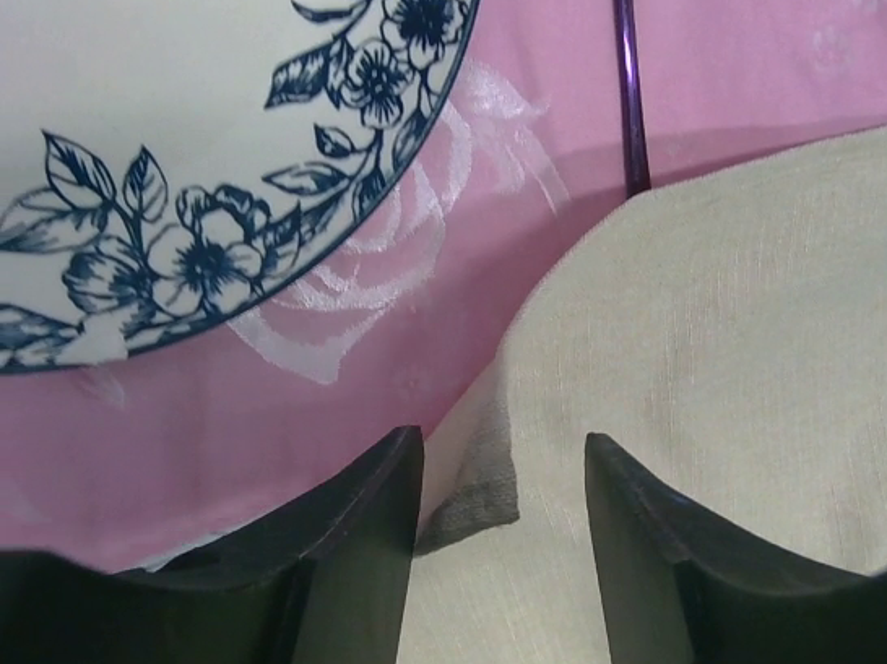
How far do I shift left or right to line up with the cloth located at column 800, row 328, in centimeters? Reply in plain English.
The arm's lateral step to align the jaws with the cloth located at column 800, row 328 is 11.3cm to the right.

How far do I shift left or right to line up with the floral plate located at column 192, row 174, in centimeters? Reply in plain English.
The arm's lateral step to align the jaws with the floral plate located at column 192, row 174 is 7.4cm to the left.

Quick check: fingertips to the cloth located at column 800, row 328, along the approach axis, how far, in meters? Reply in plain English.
Depth-wise, along the approach, the cloth located at column 800, row 328 lies in front of the fingers by 0.086m.

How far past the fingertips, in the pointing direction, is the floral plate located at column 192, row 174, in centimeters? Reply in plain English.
Only counting the approach direction, the floral plate located at column 192, row 174 is forward of the fingertip plane by 5.0cm.

